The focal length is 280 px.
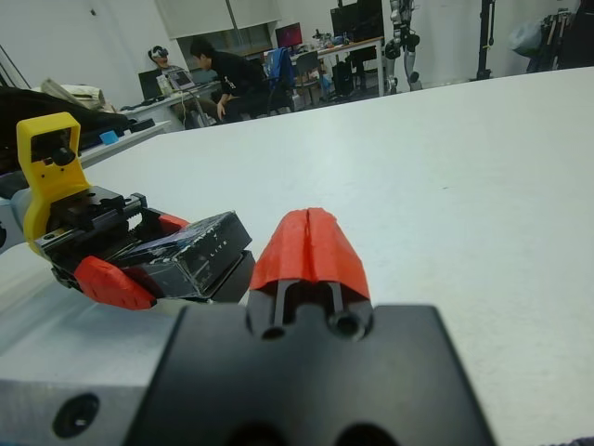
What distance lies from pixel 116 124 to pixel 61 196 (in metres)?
1.12

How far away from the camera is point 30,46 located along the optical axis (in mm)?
2048

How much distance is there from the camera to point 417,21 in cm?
246.0

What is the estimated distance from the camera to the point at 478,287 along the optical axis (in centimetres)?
15.3

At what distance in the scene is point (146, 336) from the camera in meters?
0.18

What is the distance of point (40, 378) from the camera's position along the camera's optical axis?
0.17 metres

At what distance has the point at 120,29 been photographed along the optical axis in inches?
102.82

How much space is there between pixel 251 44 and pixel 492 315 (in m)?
4.62

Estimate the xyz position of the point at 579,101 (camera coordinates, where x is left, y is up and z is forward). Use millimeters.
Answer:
(-366, 186, 358)

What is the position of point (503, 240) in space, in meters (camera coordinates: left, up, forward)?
(-0.129, 0.000, 0.180)

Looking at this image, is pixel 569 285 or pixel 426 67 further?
pixel 426 67

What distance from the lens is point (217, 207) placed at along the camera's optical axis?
13.09 inches

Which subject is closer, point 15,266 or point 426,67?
point 15,266

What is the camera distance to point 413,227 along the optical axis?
0.701 ft

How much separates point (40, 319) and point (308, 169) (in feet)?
1.01

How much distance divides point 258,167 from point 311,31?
393.3cm

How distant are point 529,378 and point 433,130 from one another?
14.03 inches

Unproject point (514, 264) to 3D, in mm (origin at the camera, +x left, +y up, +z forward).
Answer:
(-122, -14, 160)

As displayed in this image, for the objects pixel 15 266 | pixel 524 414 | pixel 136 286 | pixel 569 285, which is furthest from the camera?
pixel 15 266

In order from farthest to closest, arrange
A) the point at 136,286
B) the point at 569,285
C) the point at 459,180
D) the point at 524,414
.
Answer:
the point at 459,180 → the point at 136,286 → the point at 569,285 → the point at 524,414

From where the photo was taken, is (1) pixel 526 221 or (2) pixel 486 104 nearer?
(1) pixel 526 221

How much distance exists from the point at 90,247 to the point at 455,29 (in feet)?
10.40

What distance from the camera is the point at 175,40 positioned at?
3.10 m
